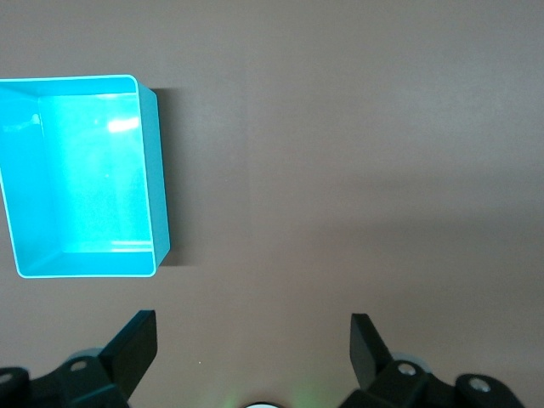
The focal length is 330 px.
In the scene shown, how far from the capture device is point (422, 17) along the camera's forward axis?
54.9cm

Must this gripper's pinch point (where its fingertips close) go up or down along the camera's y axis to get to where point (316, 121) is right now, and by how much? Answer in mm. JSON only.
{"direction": "up", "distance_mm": 217}

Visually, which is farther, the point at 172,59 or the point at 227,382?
the point at 227,382

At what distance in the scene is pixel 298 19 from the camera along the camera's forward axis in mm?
556

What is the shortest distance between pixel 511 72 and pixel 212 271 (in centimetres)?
64.6

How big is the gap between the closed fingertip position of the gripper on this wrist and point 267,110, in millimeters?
484

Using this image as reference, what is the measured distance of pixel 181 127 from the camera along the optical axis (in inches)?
23.52

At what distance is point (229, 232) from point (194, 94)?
0.852ft

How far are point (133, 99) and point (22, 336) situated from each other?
0.553 m

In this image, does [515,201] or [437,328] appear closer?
[515,201]

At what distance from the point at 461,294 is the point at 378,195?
0.263m

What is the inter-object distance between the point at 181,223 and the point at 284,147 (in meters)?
0.243

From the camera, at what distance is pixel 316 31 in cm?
55.9

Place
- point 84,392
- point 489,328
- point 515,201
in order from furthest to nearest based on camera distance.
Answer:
point 489,328 → point 515,201 → point 84,392

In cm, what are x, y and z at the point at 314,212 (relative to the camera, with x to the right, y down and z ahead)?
(7.4, 1.0, 62.1)

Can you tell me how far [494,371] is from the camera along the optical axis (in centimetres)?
67.6

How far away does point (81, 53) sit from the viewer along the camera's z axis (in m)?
0.576

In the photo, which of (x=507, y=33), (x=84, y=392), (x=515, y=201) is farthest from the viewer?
(x=515, y=201)

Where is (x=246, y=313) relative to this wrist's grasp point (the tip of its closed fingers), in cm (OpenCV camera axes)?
(-4.6, 15.1, 50.2)

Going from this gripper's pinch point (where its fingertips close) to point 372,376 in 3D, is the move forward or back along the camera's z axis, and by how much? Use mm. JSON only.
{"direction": "back", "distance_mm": 48}

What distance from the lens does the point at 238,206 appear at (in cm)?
62.3

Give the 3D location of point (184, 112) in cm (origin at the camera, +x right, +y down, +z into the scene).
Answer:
(-16.3, -17.1, 59.2)

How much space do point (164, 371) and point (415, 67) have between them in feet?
2.534

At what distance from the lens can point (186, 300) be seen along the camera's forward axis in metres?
0.665

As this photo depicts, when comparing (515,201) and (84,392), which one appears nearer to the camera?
(84,392)

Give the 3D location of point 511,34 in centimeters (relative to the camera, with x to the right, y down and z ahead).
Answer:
(39.8, -29.2, 55.1)

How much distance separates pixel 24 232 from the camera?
565 mm
